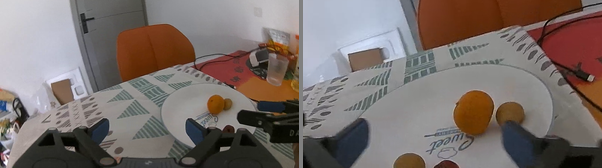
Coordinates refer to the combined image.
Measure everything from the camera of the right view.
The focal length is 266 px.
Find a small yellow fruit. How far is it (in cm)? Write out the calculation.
Location: (510, 113)
Opposite edges: (495, 115), (524, 112)
Size in pixels = √((524 − 495)² + (115 − 112)²) = 29 px
Real size ≈ 2.7 cm
Distance from the camera = focal length × real size / size in pixels = 266 × 2.7 / 29 = 24.8 cm
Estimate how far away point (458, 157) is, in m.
0.231
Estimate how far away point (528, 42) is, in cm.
38.3
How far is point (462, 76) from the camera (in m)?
0.314
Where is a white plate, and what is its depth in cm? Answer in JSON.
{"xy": [533, 80], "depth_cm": 24.8}
